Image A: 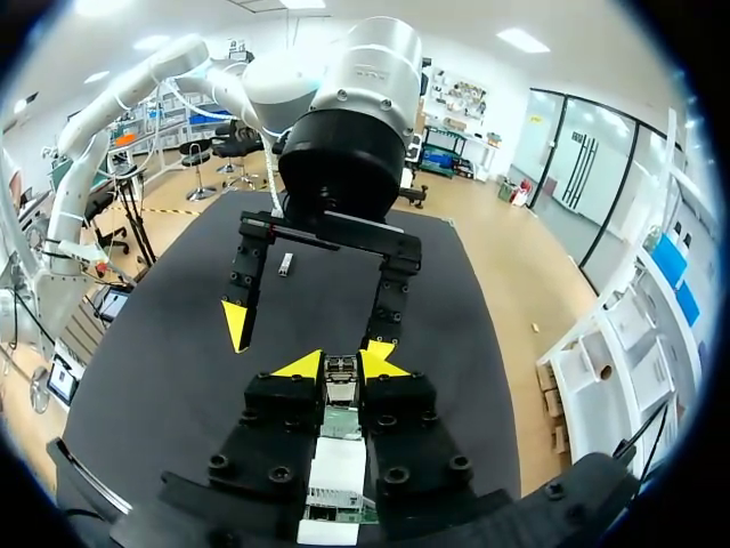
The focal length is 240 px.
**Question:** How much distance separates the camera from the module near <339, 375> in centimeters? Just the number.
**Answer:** 10.3

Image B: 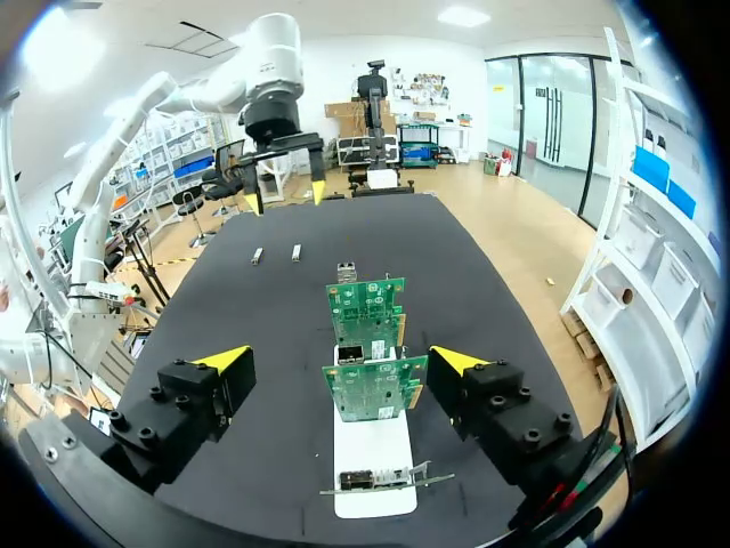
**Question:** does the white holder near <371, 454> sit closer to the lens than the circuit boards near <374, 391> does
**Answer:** no

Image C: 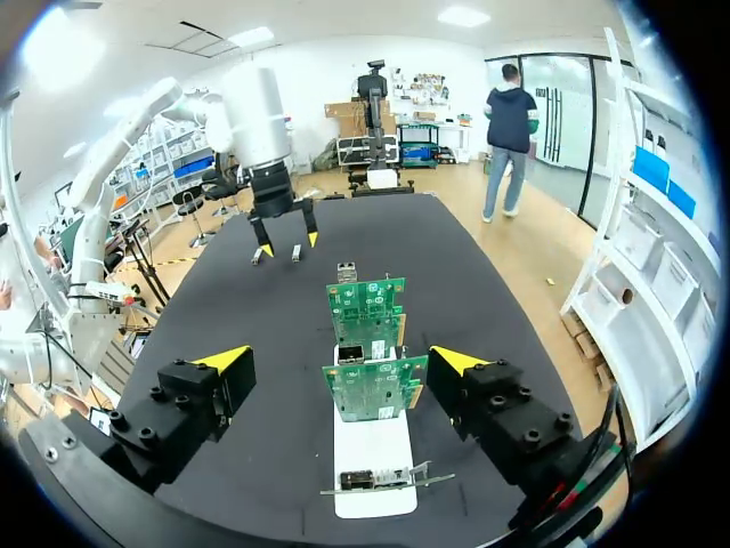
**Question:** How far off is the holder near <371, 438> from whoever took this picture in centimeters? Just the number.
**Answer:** 20.5

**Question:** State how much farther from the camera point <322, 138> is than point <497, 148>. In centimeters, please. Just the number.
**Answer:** 204.3

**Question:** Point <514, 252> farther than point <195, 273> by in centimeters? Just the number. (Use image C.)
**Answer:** 113.1

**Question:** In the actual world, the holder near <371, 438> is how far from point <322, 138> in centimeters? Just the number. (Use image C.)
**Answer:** 419.5

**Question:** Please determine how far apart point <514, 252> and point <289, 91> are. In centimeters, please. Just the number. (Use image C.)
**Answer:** 390.4

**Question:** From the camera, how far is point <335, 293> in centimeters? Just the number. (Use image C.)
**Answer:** 19.7

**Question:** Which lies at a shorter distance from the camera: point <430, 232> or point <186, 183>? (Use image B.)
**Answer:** point <430, 232>

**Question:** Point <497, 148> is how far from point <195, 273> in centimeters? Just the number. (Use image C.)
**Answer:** 223.9

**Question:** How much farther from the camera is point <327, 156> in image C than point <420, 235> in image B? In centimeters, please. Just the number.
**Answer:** 304.8

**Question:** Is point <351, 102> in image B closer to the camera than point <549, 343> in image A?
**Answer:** no

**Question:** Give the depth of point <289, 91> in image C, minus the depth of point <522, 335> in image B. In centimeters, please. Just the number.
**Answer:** 282.8

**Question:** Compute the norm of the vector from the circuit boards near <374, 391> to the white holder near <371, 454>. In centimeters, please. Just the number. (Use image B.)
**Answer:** 10.8

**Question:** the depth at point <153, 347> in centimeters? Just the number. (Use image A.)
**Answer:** 25.9

